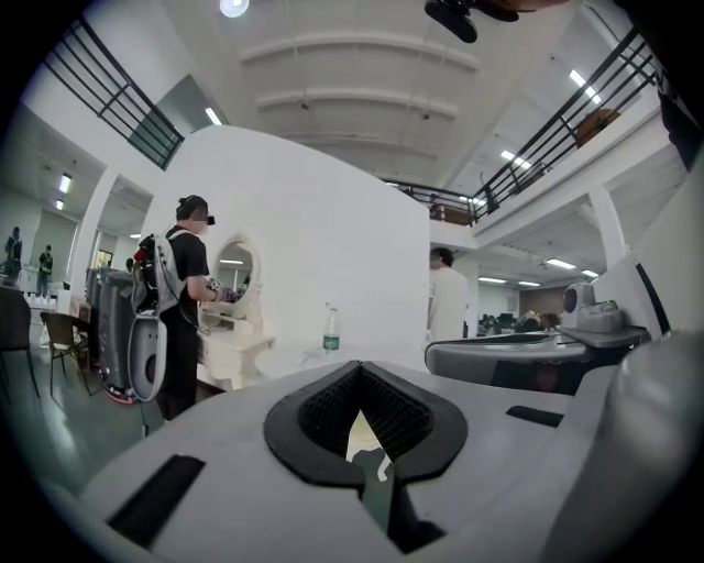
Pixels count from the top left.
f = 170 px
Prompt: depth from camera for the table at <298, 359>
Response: ~88.7 centimetres

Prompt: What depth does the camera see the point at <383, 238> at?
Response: ~137.1 centimetres

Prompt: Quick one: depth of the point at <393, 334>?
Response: ~127.7 centimetres

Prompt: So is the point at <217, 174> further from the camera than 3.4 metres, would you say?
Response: no

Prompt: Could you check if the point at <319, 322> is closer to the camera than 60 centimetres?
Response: no

